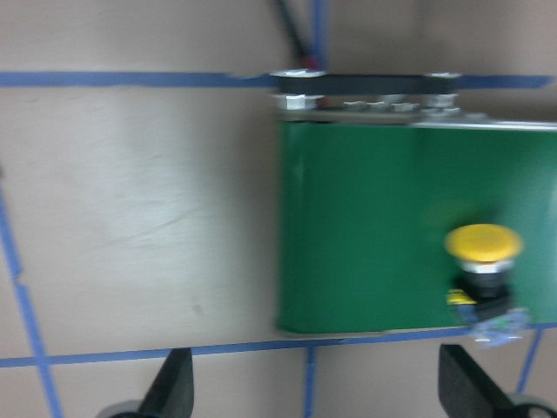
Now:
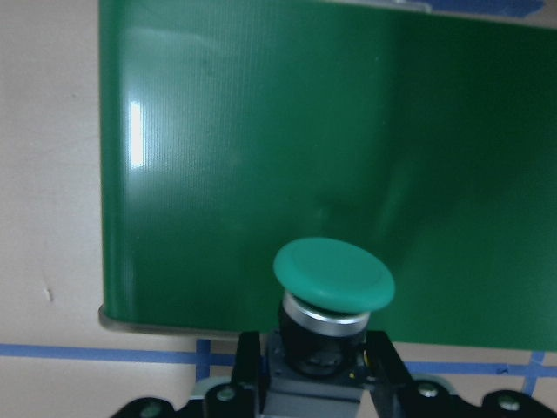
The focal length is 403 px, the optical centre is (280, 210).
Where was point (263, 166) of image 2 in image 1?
[392, 229]
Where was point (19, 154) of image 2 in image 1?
[176, 214]
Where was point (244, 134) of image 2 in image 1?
[381, 211]
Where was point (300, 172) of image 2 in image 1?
[416, 230]
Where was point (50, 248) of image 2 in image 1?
[199, 278]
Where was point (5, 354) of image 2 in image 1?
[162, 357]
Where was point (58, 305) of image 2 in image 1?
[204, 318]
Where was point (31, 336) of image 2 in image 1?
[183, 342]
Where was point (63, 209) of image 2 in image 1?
[209, 250]
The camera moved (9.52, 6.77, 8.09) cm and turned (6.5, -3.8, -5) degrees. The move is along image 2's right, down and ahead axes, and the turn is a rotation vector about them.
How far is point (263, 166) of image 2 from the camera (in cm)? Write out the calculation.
Match in image 1: (392, 229)
Lens distortion: small
Corrected for the turn = (392, 229) rotated by (-6.5, 3.8, 5) degrees = (419, 287)
Shift in x = 419 - 263 = 156 px
Pixels from centre = 419 - 280 = 139 px
Depth = (focal length * move right - pixels from centre * move ahead) / shift = (403 * 9.52 - 139 * 8.09) / 156 = (3836.56 - 1124.51) / 156 = 2712.05 / 156 = 17.4 cm
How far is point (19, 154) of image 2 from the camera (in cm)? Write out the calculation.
Match in image 1: (176, 214)
Lens distortion: small
Corrected for the turn = (176, 214) rotated by (-6.5, 3.8, 5) degrees = (202, 252)
Shift in x = 202 - 19 = 183 px
Pixels from centre = 202 - 280 = -78 px
Depth = (focal length * move right - pixels from centre * move ahead) / shift = (403 * 9.52 - (-78) * 8.09) / 183 = (3836.56 - (-631.02)) / 183 = 4467.58 / 183 = 24.4 cm
